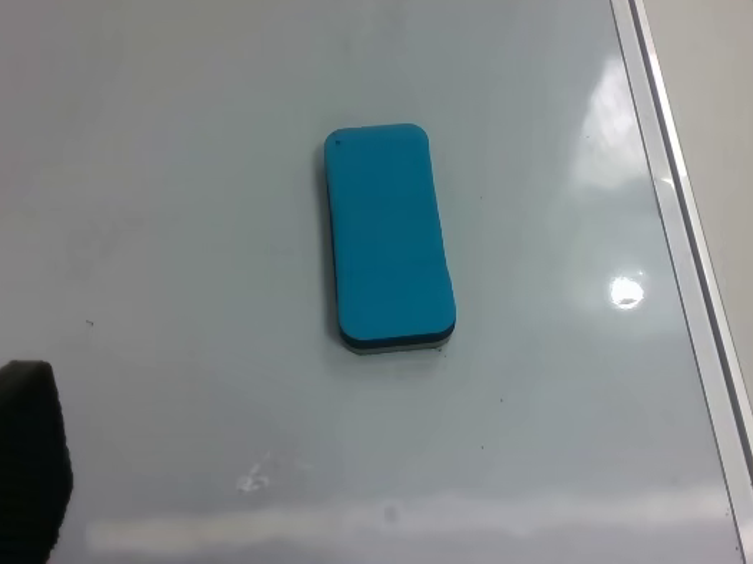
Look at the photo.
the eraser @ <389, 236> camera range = 42.9 centimeters
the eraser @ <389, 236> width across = 5.5 centimeters
